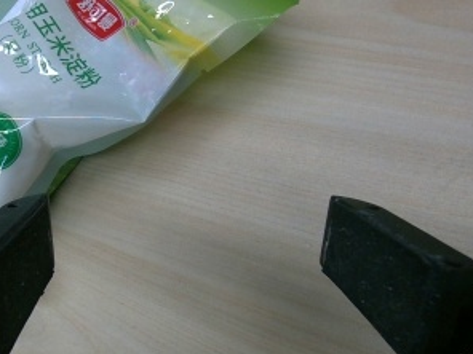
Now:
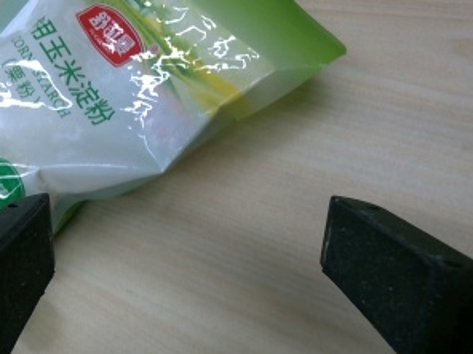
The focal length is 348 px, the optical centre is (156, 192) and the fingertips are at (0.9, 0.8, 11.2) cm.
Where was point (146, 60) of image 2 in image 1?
[127, 32]
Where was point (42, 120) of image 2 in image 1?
[36, 85]
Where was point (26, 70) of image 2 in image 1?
[21, 44]
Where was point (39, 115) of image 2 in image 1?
[33, 81]
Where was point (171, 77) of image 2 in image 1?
[149, 42]
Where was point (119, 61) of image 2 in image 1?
[103, 35]
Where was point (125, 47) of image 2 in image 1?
[109, 23]
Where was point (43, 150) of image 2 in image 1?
[38, 107]
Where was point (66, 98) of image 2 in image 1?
[57, 66]
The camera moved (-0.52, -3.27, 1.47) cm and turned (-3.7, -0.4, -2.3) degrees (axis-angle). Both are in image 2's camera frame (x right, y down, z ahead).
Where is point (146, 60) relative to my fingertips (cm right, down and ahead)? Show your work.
In image 1: (127, 32)
Lens distortion: small
With the camera's turn undone = (127, 32) rotated by (3.7, 0.4, 2.3) degrees = (136, 3)
Shift in y = 3 - 60 = -57 px
Pixels from centre = 3 - 192 = -189 px
Depth = (focal length × move down - pixels from centre × move ahead) / shift = (348 × (-3.27) - (-189) × 1.47) / (-57) = (-1137.96 - (-277.83)) / (-57) = -860.13 / (-57) = 15.1 cm
Right of the camera = (x - centre x) × depth / focal length = (146 - 156) × 15.1 / 348 = -0.4 cm
Down from the camera = (y - centre y) × depth / focal length = (60 - 192) × 15.1 / 348 = -5.7 cm
Offset = (right, down, depth) - fingertips = (-0.4, -5.7, 15.1) - (0.9, 0.8, 11.2) = (-1.3, -6.5, 3.9) cm
Is that point where the fingertips would close? no
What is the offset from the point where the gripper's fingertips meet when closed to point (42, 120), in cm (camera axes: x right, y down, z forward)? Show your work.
In image 1: (36, 85)
Lens distortion: small
With the camera's turn undone = (36, 85) rotated by (3.7, 0.4, 2.3) degrees = (41, 55)
Shift in y = 55 - 120 = -65 px
Pixels from centre = 55 - 192 = -137 px
Depth = (focal length × move down - pixels from centre × move ahead) / shift = (348 × (-3.27) - (-137) × 1.47) / (-65) = (-1137.96 - (-201.39)) / (-65) = -936.57 / (-65) = 14.4 cm
Right of the camera = (x - centre x) × depth / focal length = (42 - 156) × 14.4 / 348 = -4.7 cm
Down from the camera = (y - centre y) × depth / focal length = (120 - 192) × 14.4 / 348 = -3.0 cm
Offset = (right, down, depth) - fingertips = (-4.7, -3.0, 14.4) - (0.9, 0.8, 11.2) = (-5.6, -3.8, 3.2) cm
Is that point where the fingertips would close? no
